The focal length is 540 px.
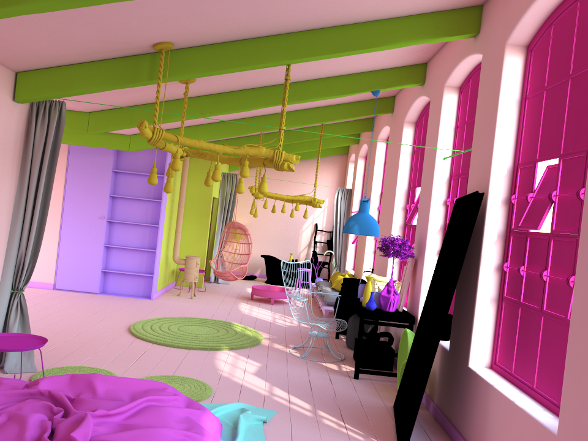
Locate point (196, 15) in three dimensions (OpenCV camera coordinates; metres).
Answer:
(-0.82, -1.72, 4.57)

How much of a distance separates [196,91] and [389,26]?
9.19ft

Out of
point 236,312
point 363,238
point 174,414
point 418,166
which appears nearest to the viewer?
point 174,414

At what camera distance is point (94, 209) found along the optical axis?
1009 centimetres

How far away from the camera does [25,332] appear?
556 centimetres

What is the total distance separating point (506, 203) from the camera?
15.5 ft

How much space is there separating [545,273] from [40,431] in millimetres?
3536

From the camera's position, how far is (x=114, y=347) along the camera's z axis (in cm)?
665

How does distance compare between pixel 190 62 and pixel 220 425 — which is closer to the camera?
pixel 220 425

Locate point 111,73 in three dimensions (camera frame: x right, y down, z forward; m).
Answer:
(-1.78, -1.43, 5.31)

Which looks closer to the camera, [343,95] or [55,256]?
[343,95]

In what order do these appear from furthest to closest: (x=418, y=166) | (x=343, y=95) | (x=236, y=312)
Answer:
(x=236, y=312) > (x=418, y=166) > (x=343, y=95)

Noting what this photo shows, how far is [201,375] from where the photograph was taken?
594 centimetres

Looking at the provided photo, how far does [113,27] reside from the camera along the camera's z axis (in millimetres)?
4542

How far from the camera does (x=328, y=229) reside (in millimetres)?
15700

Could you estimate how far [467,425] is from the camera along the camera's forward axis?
4604 mm

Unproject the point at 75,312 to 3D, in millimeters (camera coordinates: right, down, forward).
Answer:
(-3393, 1419, 8394)

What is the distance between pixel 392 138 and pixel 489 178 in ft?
15.2

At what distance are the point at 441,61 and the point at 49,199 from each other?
481cm

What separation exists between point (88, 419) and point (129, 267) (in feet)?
24.3

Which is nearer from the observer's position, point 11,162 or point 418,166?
point 11,162

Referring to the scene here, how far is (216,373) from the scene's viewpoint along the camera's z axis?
6.04m

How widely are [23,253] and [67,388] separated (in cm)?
214
